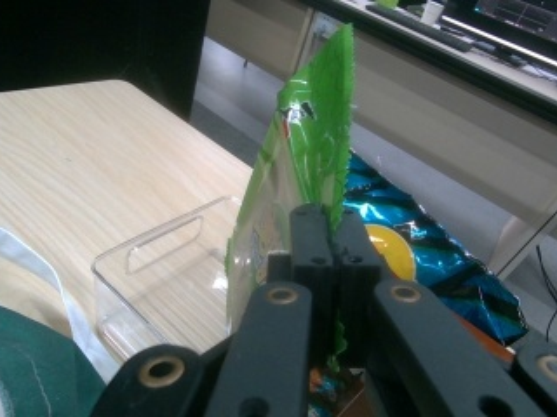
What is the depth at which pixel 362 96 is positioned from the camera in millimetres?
1549

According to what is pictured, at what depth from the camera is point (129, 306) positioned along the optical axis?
0.261 meters

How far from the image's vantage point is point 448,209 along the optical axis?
6.369 ft

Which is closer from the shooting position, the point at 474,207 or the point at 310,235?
the point at 310,235

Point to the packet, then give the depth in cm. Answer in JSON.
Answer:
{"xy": [307, 164], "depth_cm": 12.7}

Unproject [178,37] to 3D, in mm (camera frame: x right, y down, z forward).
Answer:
(-368, -631, 1399)

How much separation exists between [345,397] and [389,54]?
1426mm

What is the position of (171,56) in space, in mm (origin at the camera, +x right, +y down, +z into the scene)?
(-408, -581, 1451)

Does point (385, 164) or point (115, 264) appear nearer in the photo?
point (115, 264)

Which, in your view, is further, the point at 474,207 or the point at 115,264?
the point at 474,207

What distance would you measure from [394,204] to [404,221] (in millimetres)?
15

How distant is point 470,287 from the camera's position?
19.8 centimetres

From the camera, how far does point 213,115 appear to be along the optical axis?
201.5cm

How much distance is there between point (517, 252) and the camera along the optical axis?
55.84 inches

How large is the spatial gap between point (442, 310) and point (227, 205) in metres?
0.330

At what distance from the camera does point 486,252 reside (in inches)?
68.21

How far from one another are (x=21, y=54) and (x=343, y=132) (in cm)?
148.0

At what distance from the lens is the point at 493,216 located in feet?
6.586
